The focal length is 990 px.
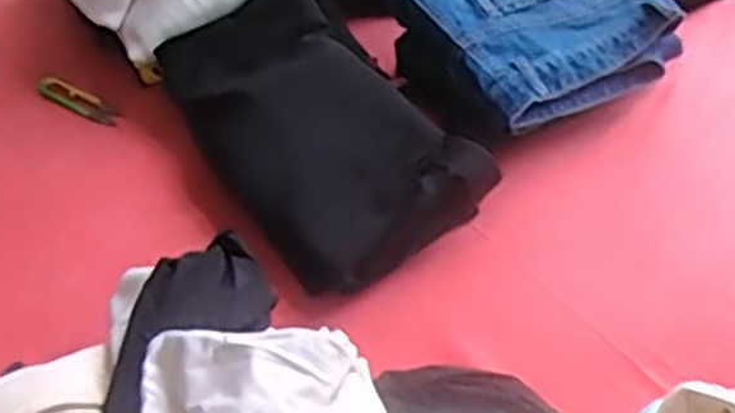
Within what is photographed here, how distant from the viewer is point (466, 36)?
3.234 ft

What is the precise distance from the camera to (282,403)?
0.622 m

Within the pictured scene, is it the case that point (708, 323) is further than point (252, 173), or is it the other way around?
point (252, 173)

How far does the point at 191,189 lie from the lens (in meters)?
1.034

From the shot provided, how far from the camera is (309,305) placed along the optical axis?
0.961 meters

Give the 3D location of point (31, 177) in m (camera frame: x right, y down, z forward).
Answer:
(-0.354, -0.031, 1.043)

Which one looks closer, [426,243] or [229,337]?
[229,337]

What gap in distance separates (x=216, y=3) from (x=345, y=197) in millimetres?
293

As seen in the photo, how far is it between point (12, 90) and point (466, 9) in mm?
515

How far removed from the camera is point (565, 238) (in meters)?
0.927

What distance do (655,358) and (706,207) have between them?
0.590 ft

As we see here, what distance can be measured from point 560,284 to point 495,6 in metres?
0.298

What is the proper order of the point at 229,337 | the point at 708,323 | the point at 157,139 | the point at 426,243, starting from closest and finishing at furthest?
the point at 229,337, the point at 708,323, the point at 426,243, the point at 157,139

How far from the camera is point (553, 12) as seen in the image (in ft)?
3.296

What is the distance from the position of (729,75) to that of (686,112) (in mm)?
71

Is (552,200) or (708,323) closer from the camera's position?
(708,323)

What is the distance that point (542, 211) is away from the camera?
0.957 meters

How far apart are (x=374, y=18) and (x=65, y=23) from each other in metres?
0.373

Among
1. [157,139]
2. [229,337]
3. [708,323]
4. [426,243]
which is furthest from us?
[157,139]

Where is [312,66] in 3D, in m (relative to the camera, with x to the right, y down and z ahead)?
(-0.055, -0.138, 0.972)

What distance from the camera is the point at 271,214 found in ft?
3.257

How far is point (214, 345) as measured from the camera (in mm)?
655

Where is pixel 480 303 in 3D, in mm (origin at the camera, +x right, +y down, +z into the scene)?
(100, 86, 890)
